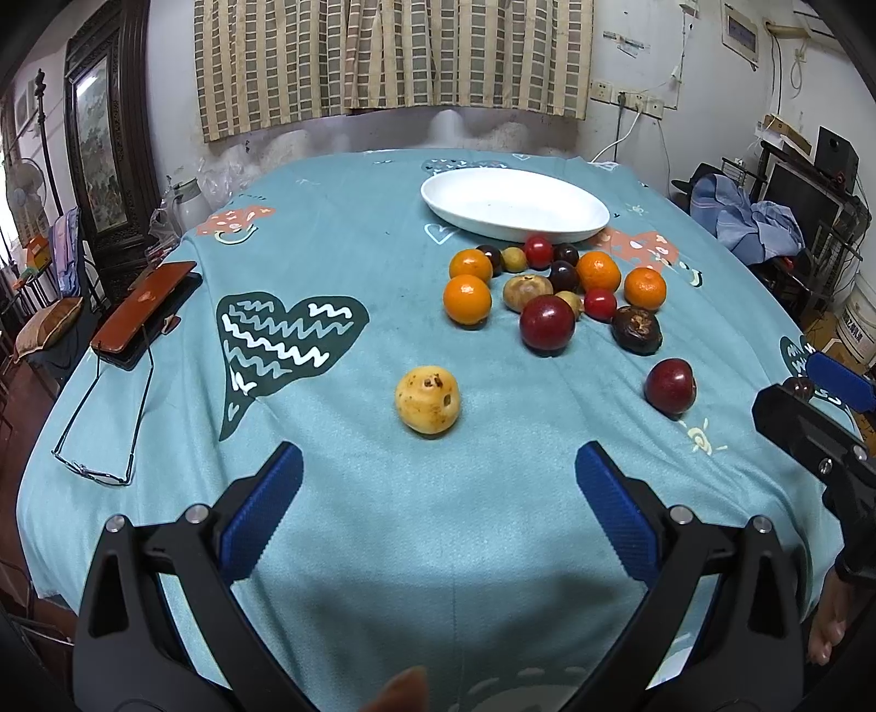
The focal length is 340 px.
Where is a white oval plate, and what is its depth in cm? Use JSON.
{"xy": [593, 204], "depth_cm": 42.2}
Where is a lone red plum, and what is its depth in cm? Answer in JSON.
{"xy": [670, 384], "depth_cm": 18.4}
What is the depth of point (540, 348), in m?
0.235
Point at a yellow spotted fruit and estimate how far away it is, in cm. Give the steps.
Location: (428, 401)
Edges: (427, 366), (427, 435)
Apparent size = 435 - 366 = 69 px
Real size ≈ 3.9 cm
Distance = focal length × real size / apparent size = 340 × 3.9 / 69 = 19.2 cm
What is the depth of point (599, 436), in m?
0.179
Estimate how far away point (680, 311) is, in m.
0.281
